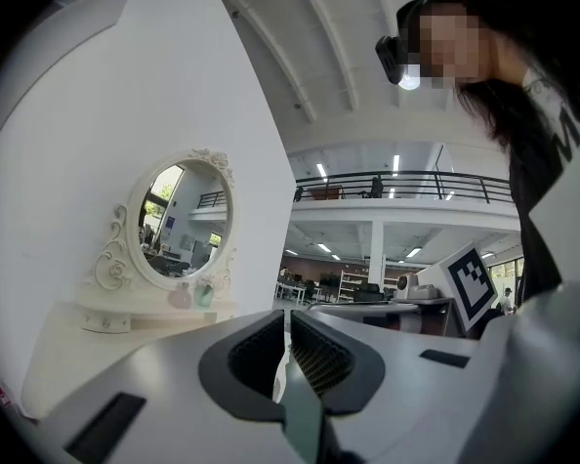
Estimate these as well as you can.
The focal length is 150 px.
Prompt: Which is closer: the surface at 334,118, the surface at 186,180?
Response: The surface at 186,180.

Prompt: Straight-line distance, the pink container near 182,298 to the surface at 429,227? Round it.
Response: 3.7 m.

Prompt: How far off is the surface at 334,118 from the surface at 228,221? Round it.
Response: 4.9 m.

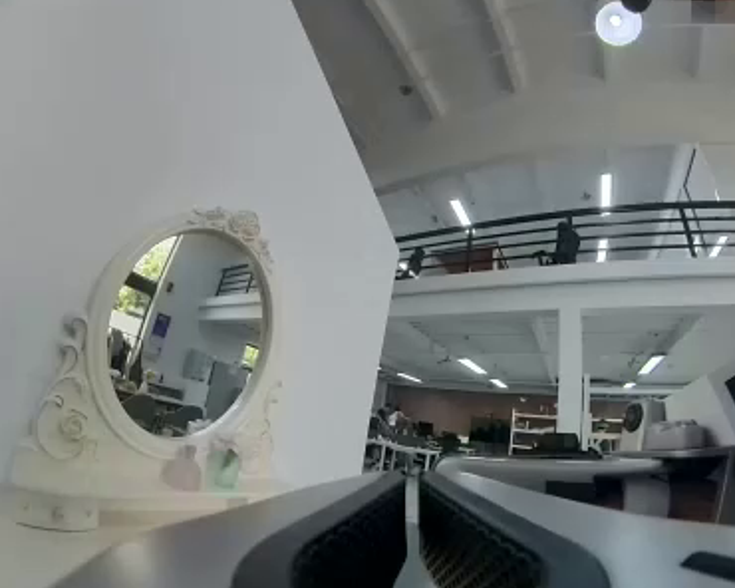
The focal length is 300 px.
Prompt: Which is closer: the surface at 507,398, the pinkish container near 181,467?
Response: The pinkish container near 181,467.

Prompt: Straight-line distance, the pinkish container near 181,467 to the surface at 656,88? Round it.
Response: 6.3 m.

Prompt: How far off is the surface at 348,410 from the surface at 173,147? Round it.
Response: 1.1 m.

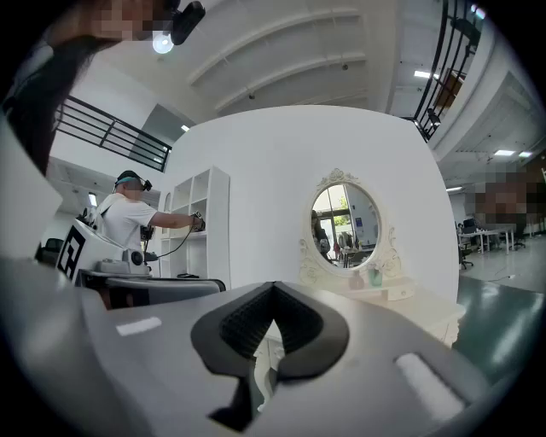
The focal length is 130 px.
Prompt: Which is closer: the surface at 318,235, the greenish container near 376,276?
Response: The greenish container near 376,276.

Prompt: Straight-line distance, the surface at 166,195 to the greenish container near 376,276? Round it.
Response: 2.2 m.

Prompt: How far off is the surface at 196,123 from the surface at 318,235? Round it.
Response: 4.8 m.

